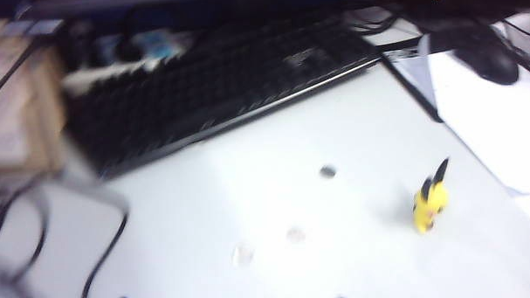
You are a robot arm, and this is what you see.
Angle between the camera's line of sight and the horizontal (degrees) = 45
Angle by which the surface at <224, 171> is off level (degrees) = 0
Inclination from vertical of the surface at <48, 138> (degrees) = 20
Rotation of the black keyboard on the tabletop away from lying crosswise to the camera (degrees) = 35
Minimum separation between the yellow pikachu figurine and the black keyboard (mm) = 200
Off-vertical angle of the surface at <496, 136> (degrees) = 90
